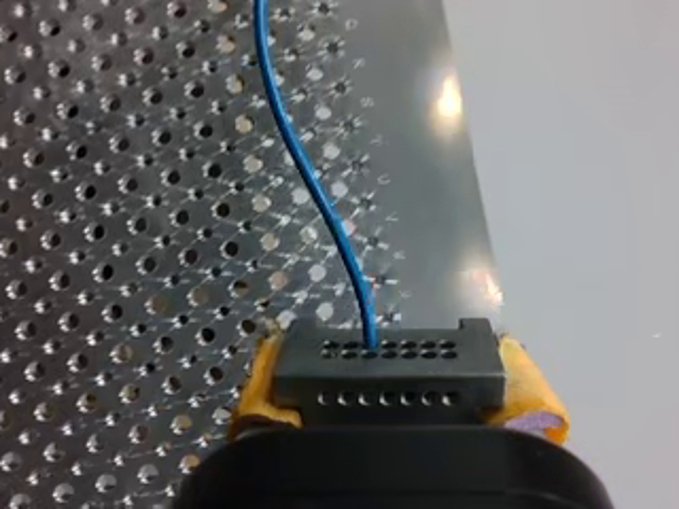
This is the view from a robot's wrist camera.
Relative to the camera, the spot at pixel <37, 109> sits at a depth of three hundred sixteen millimetres.
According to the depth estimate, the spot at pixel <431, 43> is three hundred thirty millimetres from the camera.
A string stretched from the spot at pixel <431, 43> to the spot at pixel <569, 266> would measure one hundred thirty-eight millimetres.
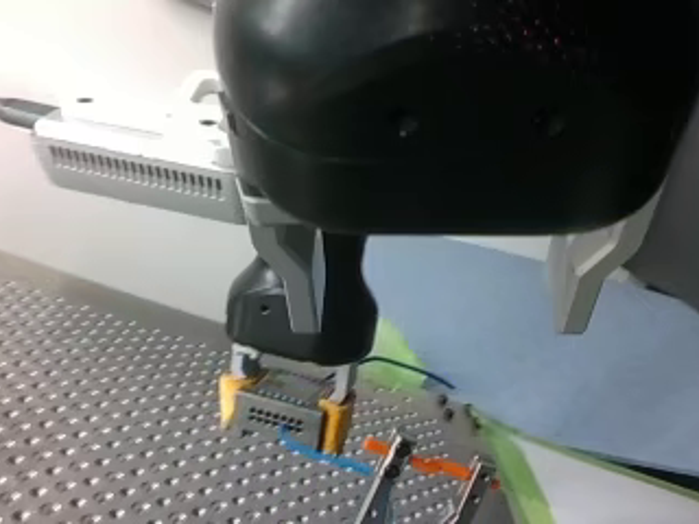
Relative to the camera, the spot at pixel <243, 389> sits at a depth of three hundred twenty-four millimetres.
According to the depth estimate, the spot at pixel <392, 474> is one hundred seventy-seven millimetres from the camera.
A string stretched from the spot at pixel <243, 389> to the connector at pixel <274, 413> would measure nineteen millimetres.
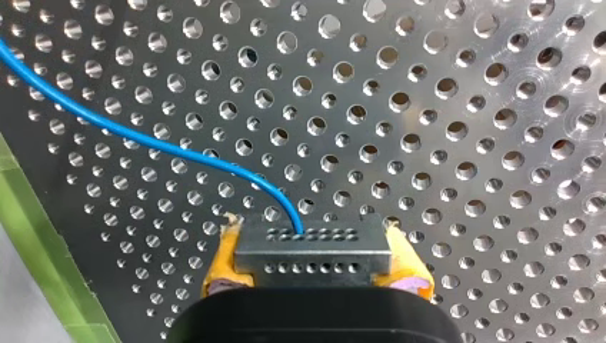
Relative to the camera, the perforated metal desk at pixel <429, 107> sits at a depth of one hundred ninety-one millimetres.
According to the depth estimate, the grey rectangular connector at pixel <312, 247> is one hundred eleven millimetres from the camera.
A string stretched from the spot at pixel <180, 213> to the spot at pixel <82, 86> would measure eighty-four millimetres.
